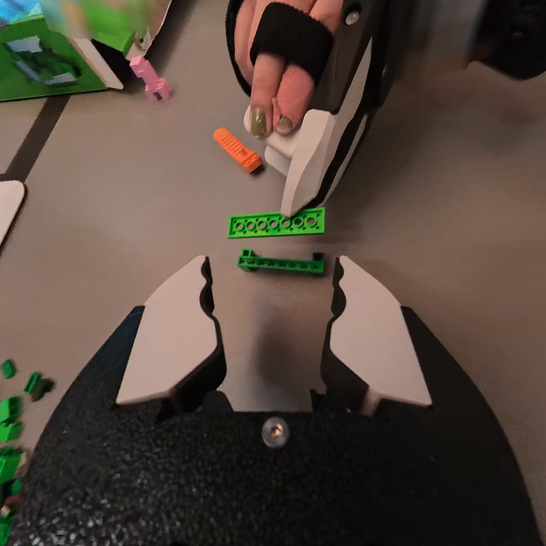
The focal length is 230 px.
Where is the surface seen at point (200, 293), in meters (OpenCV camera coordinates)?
(-0.030, 0.008, 0.095)

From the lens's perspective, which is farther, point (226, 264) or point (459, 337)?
point (226, 264)

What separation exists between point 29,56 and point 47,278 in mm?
290

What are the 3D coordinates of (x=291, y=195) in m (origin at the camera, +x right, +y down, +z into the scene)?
(0.011, -0.045, 0.132)

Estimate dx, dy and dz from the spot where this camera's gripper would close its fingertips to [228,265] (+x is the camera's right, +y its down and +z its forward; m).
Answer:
(-0.038, 0.003, 0.048)

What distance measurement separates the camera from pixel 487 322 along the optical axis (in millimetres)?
141

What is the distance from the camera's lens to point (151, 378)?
64mm

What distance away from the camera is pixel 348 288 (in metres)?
0.100

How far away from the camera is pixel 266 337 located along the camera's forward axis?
167mm

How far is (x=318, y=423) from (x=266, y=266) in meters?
0.123

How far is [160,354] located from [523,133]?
0.903 ft

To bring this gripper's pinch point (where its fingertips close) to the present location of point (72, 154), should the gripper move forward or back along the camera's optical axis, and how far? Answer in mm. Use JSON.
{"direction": "forward", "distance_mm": 143}

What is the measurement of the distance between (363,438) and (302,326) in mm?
116

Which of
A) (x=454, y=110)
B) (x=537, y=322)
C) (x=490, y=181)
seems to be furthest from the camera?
(x=454, y=110)

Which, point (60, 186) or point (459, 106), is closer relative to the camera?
point (459, 106)

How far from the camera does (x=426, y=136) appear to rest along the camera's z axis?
0.616ft

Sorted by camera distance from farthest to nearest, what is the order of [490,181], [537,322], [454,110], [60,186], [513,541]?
[60,186]
[454,110]
[490,181]
[537,322]
[513,541]

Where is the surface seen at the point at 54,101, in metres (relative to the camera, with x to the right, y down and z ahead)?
(-0.320, -0.252, 0.335)

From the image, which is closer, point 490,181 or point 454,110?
point 490,181

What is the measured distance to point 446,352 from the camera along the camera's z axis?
0.235 ft

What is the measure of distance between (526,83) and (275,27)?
0.704 feet

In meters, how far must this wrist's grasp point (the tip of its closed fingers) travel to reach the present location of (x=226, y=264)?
0.063

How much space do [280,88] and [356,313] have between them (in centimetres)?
12.3

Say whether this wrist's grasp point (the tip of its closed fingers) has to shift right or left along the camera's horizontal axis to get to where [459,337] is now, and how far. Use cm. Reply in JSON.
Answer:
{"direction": "right", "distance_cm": 11.4}

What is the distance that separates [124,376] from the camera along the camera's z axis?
0.064m

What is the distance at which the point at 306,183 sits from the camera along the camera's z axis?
0.424 feet

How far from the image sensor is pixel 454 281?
5.96 inches
